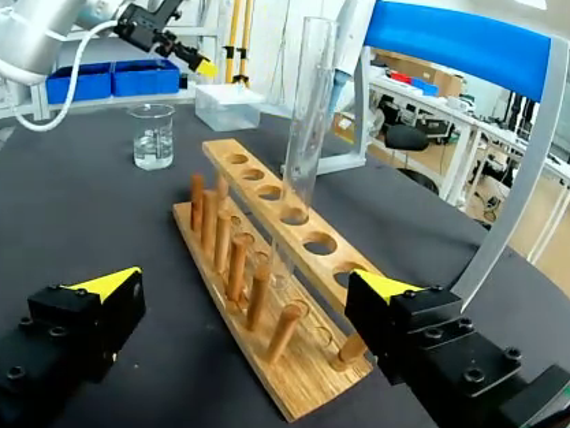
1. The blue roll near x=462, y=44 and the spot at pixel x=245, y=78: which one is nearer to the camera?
The blue roll near x=462, y=44.
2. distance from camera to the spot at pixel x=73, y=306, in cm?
About 6.1 centimeters.
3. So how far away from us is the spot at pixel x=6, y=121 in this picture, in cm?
About 121.1 centimeters.
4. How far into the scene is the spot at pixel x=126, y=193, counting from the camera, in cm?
About 32.3 centimeters.
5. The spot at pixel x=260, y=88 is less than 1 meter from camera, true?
No.
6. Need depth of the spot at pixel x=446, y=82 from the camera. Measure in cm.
About 270.0 centimeters.
